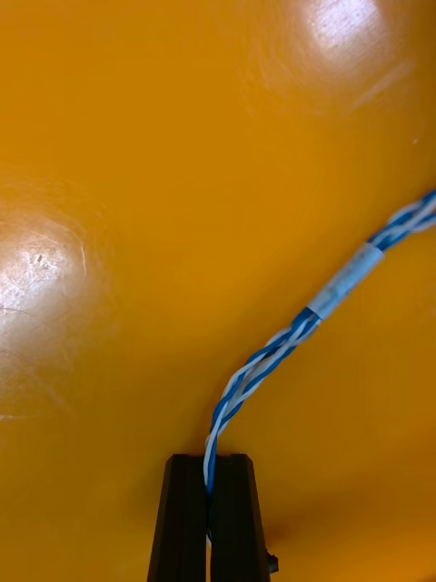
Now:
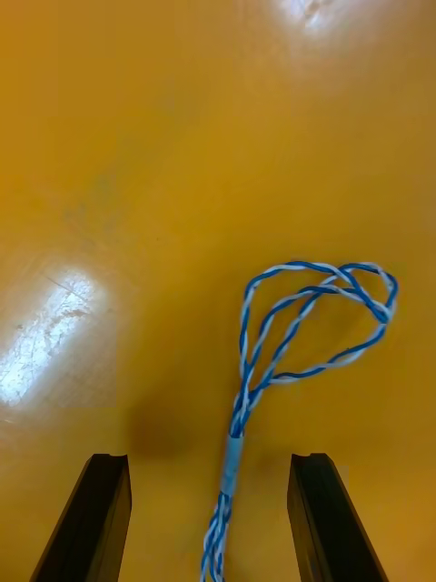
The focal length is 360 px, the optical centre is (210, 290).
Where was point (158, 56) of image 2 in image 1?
out of view
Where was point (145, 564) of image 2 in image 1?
out of view
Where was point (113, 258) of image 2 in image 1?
out of view
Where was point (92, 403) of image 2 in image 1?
out of view
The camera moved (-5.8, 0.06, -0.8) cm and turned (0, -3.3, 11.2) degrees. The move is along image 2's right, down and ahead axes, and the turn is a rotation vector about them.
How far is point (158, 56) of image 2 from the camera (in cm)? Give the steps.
In image 1: out of view, so can't triangulate
Depth ≈ 8.4 cm
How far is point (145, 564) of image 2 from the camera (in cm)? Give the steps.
In image 1: out of view, so can't triangulate
Depth ≈ 12.6 cm
